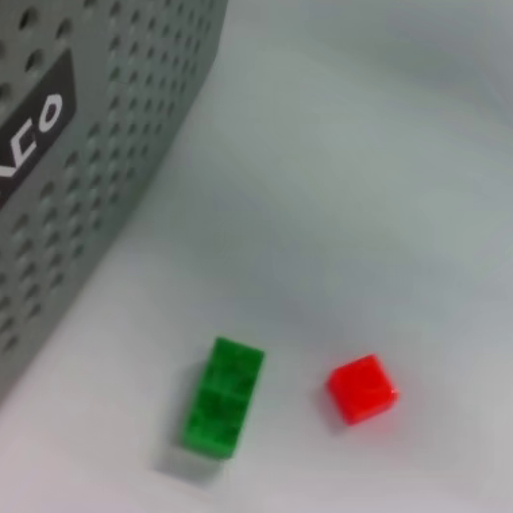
| the green block seen at (223, 398) longest dimension | 3 cm |
